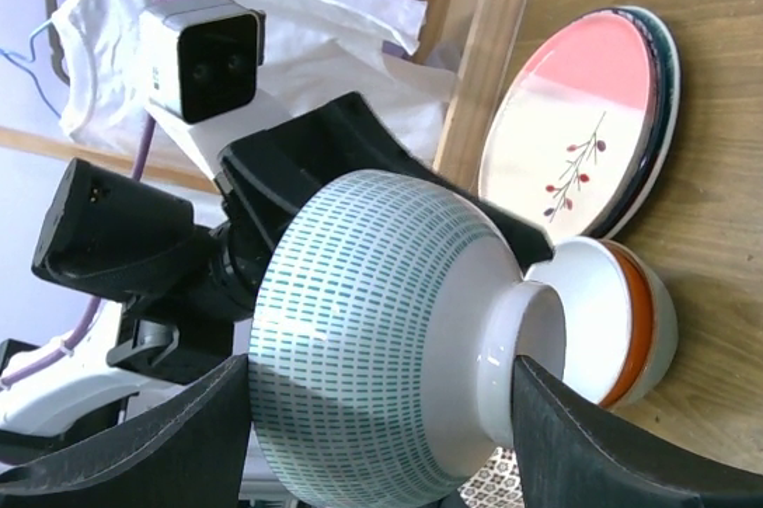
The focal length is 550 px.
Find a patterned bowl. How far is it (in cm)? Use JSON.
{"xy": [396, 312], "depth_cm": 13.4}
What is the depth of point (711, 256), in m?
0.36
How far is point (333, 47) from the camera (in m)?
0.52
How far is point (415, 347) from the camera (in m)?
0.14
